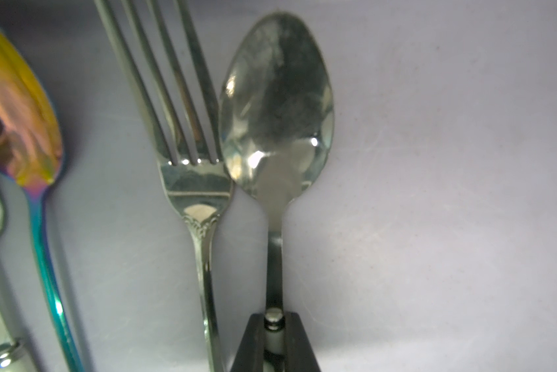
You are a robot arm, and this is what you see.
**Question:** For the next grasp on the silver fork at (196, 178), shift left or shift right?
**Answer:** Left.

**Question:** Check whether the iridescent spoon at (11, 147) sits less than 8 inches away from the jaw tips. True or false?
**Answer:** True.

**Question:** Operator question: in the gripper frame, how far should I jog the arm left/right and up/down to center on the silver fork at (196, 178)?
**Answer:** 1.1 inches left, 2.2 inches up.

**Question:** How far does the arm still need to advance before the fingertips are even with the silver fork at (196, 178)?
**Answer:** 0.6 inches.

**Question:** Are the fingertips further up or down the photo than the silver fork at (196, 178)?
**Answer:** Down.

